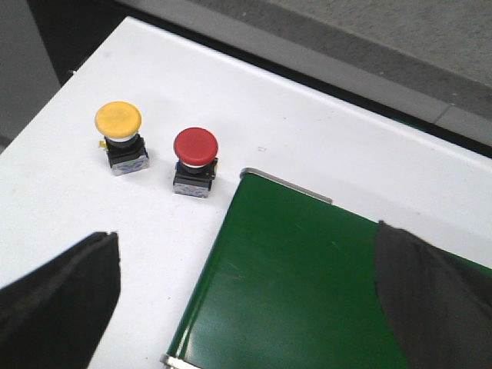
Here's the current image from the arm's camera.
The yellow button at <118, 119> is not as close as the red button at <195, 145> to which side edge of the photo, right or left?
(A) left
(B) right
B
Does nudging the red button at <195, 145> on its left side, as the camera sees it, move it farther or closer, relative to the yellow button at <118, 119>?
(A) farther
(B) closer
A
